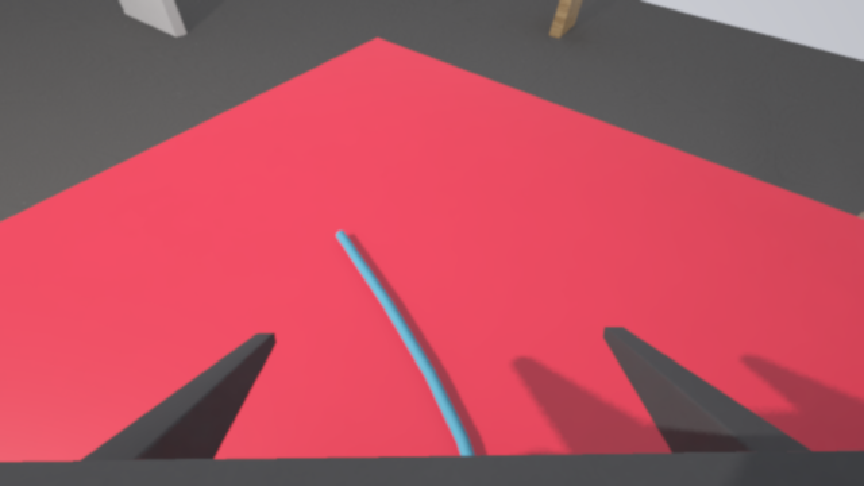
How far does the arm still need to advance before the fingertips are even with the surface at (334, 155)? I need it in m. Looks like 0.202 metres.
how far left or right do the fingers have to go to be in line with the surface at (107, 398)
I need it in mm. About 151 millimetres left, I think.
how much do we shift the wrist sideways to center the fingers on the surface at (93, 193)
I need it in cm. Probably 22.9 centimetres left.
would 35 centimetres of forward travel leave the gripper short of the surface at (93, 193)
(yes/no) no
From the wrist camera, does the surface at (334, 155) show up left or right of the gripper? Left, that's it.
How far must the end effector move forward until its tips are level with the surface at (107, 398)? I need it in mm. About 38 millimetres along the axis.
